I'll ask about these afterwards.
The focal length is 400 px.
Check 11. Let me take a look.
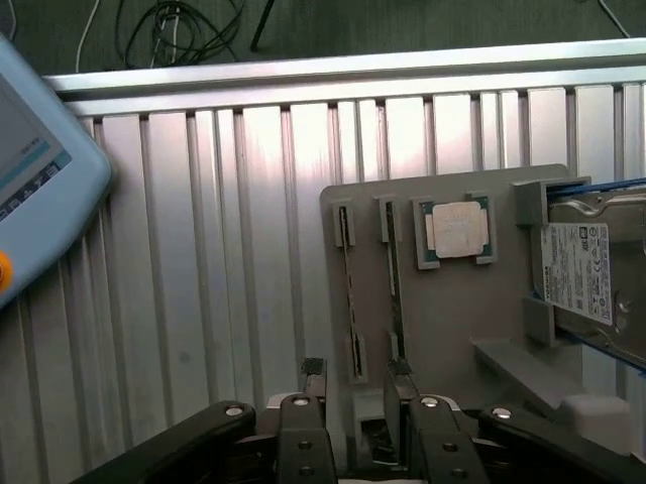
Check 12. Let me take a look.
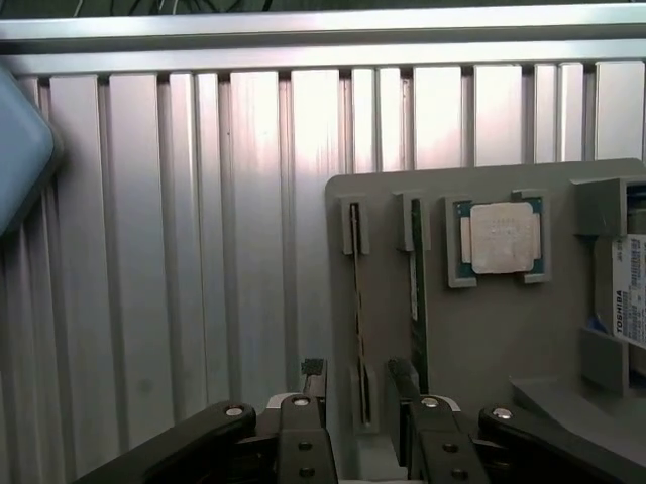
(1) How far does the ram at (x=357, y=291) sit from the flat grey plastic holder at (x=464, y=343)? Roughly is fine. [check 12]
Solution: 8 cm
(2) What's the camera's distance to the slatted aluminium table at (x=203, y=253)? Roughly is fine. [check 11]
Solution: 34 cm
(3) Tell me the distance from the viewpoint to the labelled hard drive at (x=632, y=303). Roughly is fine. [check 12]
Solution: 22 cm
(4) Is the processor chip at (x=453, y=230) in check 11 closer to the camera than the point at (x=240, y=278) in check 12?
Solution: no
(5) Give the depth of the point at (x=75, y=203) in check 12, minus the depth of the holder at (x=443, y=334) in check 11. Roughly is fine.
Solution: -7 cm
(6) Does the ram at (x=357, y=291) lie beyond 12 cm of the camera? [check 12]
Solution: yes
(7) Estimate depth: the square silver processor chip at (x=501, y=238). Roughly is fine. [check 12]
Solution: 24 cm
